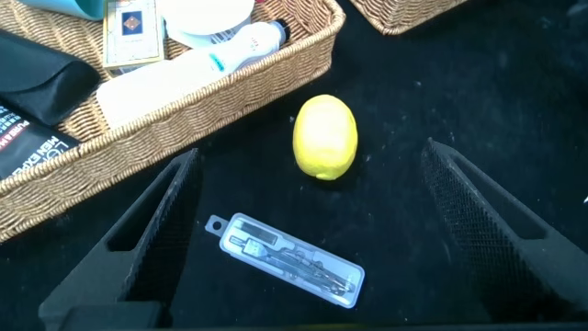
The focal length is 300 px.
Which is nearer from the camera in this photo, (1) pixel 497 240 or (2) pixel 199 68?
(1) pixel 497 240

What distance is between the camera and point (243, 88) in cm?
28.2

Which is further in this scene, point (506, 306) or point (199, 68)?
point (199, 68)

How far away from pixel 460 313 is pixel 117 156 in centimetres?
32.7

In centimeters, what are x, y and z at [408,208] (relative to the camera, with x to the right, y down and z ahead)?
(11.8, 4.3, 29.2)

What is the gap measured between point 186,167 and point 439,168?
0.090 metres

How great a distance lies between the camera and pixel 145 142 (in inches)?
10.31

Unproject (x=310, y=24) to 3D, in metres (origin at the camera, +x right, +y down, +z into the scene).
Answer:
(0.026, -0.161, 0.341)

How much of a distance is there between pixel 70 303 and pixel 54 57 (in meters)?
0.311

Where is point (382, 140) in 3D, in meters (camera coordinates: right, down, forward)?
(0.102, -0.026, 0.320)

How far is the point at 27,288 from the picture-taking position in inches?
9.70

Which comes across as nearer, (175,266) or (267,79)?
(175,266)

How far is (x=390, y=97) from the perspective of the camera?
34.2 centimetres

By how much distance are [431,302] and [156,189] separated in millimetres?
260

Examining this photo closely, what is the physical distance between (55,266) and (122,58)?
20.8 centimetres

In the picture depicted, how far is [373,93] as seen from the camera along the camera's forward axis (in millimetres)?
343

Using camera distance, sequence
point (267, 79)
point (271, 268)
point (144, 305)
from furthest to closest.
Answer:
1. point (267, 79)
2. point (271, 268)
3. point (144, 305)

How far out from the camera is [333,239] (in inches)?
10.85

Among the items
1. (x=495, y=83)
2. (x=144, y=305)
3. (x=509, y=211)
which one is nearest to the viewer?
(x=144, y=305)

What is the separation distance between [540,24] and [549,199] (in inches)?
10.13

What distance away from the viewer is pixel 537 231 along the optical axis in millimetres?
77

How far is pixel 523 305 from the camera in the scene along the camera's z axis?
71 millimetres

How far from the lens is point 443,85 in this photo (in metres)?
0.352
